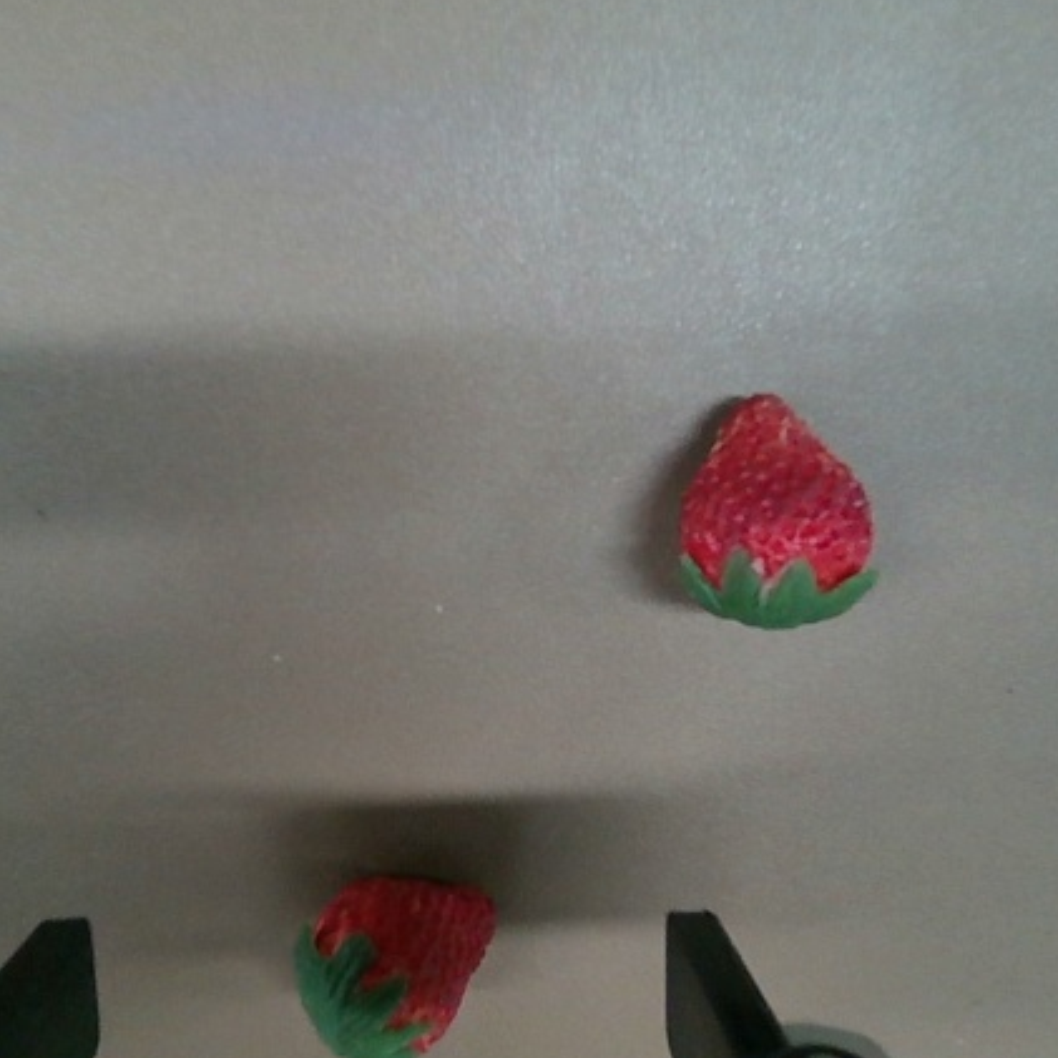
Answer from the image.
Width across the strawberry seen at <777, 529>, please.
=> about 0.028 m
What's the camera's distance to the strawberry seen at <777, 529>?
=> about 0.147 m
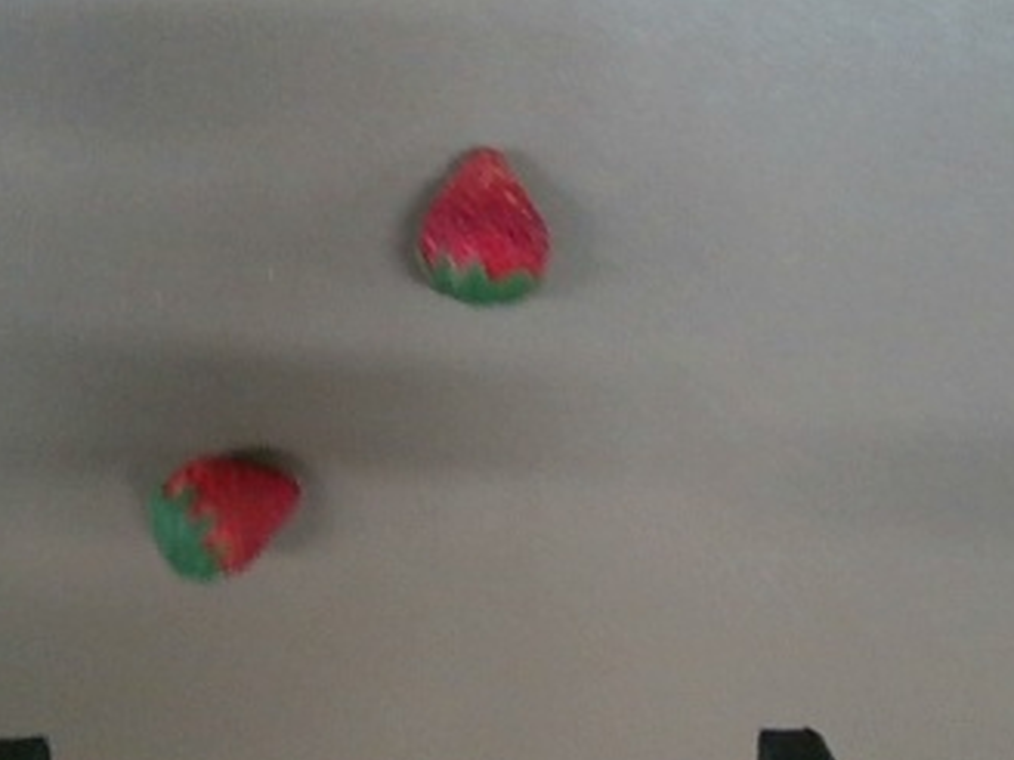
Width across the small red strawberry seen at <483, 242>, please.
=> about 0.030 m
What's the camera's distance to the small red strawberry seen at <483, 242>?
=> about 0.278 m
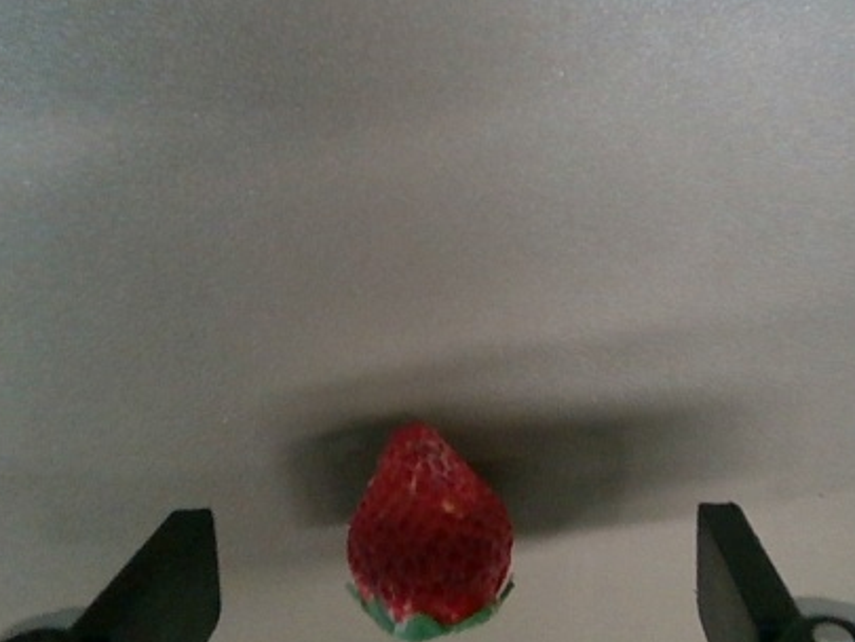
What's the camera's distance to the small red strawberry?
=> about 0.144 m
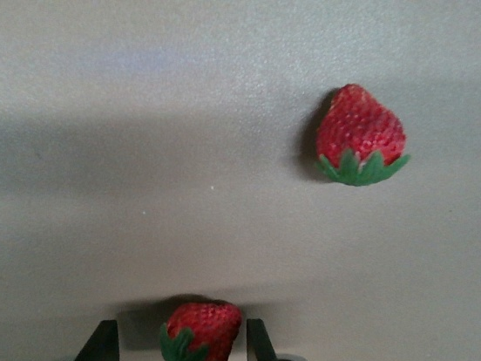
What's the camera's distance to the strawberry seen at <362, 137>?
=> about 0.113 m
